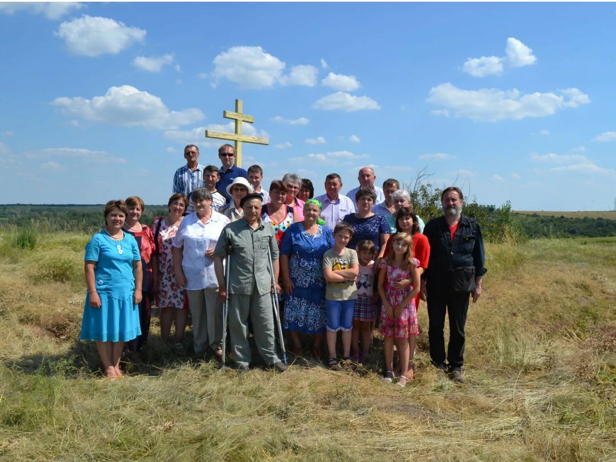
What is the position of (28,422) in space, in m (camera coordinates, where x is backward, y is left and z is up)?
(-3.99, 2.14, -1.47)

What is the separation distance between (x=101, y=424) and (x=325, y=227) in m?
2.97

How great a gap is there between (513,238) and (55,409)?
1311 centimetres

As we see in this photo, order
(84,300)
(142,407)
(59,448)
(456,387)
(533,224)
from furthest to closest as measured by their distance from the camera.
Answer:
(533,224) > (84,300) > (456,387) > (142,407) > (59,448)

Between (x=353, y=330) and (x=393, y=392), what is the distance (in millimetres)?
1023

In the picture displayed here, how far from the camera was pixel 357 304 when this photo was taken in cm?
575

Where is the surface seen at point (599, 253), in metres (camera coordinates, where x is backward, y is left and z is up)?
(-16.53, -9.36, -0.73)

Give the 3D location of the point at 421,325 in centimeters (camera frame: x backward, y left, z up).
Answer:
(-736, -161, -134)

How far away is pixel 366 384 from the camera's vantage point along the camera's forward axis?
513cm

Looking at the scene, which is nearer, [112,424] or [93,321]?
[112,424]

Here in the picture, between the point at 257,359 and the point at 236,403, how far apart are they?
145 centimetres

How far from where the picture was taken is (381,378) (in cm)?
538

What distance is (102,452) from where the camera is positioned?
11.8ft

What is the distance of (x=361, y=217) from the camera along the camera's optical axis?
5801 millimetres

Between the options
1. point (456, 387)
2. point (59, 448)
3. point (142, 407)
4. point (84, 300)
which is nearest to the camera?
point (59, 448)

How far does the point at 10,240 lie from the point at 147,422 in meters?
10.2

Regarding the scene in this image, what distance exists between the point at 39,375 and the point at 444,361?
402 centimetres

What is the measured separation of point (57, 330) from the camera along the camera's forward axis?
279 inches

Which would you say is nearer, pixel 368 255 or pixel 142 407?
pixel 142 407

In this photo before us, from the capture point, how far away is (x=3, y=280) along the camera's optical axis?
869cm

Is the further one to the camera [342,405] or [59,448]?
[342,405]

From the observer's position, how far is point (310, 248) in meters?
5.62

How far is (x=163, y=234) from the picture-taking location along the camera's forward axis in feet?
19.4
